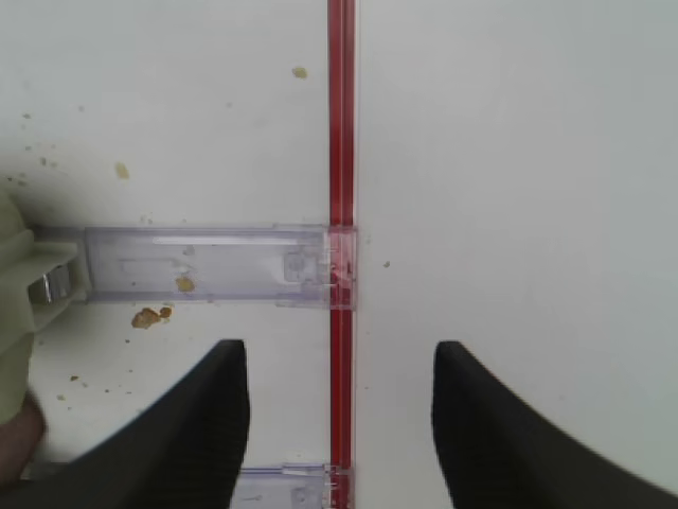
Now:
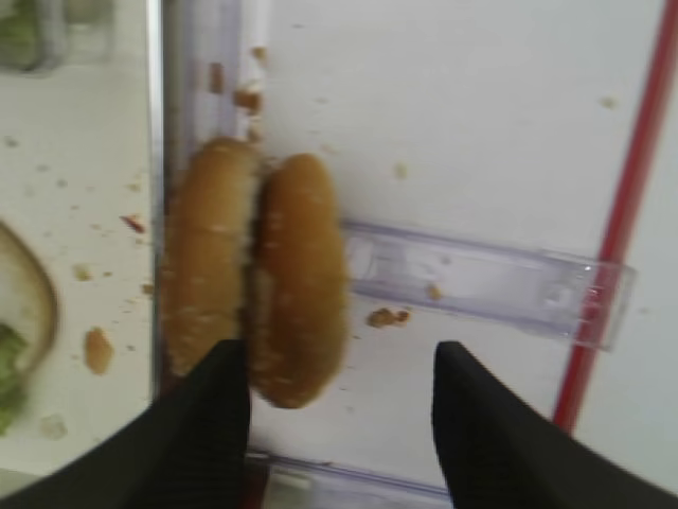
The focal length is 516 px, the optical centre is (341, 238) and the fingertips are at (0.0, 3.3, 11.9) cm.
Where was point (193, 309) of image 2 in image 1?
out of view
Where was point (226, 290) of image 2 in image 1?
out of view
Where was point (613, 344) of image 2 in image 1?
[359, 302]
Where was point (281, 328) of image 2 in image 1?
out of view
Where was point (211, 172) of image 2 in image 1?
out of view
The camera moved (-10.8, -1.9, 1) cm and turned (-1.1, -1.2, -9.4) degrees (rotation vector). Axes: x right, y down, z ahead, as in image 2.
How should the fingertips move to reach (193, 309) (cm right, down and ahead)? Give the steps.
Match in image 1: out of view, so can't triangulate
Estimated depth ≈ 14.0 cm
Right of the camera = (x − centre x) × depth / focal length = (193 − 341) × 14.0 / 516 = -4.0 cm
Down from the camera = (y − centre y) × depth / focal length = (309 − 238) × 14.0 / 516 = 1.9 cm
From the fingertips = (right, down, depth) − fingertips = (-4.0, 1.9, 14.0) − (0.0, 3.3, 11.9) = (-4.0, -1.4, 2.1) cm
Between the fingers? no
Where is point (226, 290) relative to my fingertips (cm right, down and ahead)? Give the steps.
Match in image 1: out of view, so can't triangulate
Estimated depth ≈ 14.1 cm
Right of the camera = (x − centre x) × depth / focal length = (226 − 341) × 14.1 / 516 = -3.1 cm
Down from the camera = (y − centre y) × depth / focal length = (290 − 238) × 14.1 / 516 = 1.4 cm
From the fingertips = (right, down, depth) − fingertips = (-3.1, 1.4, 14.1) − (0.0, 3.3, 11.9) = (-3.1, -1.9, 2.2) cm
Between the fingers? no
